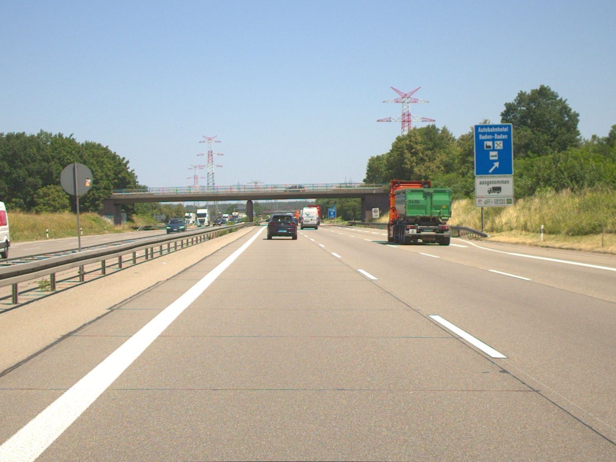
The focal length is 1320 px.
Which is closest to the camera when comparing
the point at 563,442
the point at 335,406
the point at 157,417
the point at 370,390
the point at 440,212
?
the point at 563,442

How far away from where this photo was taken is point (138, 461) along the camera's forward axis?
818 centimetres

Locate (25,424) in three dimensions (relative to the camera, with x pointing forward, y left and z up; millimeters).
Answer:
(9585, 2059, -1398)

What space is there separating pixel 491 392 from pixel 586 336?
5926 mm

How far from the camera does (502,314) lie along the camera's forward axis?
20353mm

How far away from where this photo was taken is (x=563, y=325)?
18568mm

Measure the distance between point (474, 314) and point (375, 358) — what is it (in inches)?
256

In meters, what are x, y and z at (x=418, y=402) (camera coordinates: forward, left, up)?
(10.88, -0.91, -1.40)

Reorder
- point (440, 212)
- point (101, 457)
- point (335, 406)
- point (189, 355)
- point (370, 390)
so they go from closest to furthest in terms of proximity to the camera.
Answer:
1. point (101, 457)
2. point (335, 406)
3. point (370, 390)
4. point (189, 355)
5. point (440, 212)

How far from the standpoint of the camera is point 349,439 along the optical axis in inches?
356

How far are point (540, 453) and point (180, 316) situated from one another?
38.4ft

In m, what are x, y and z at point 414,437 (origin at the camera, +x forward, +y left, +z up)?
(9.17, -0.73, -1.42)

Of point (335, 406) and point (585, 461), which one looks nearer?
point (585, 461)

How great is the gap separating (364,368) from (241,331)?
4.27 m

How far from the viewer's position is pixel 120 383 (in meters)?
11.9

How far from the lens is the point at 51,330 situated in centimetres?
1723

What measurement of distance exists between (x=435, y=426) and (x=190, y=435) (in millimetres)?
1850

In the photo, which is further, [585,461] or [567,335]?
[567,335]

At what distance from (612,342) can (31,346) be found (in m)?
6.99

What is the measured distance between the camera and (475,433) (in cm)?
923

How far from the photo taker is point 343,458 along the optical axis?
27.1 feet

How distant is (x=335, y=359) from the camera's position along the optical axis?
45.7ft

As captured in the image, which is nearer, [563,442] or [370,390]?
[563,442]
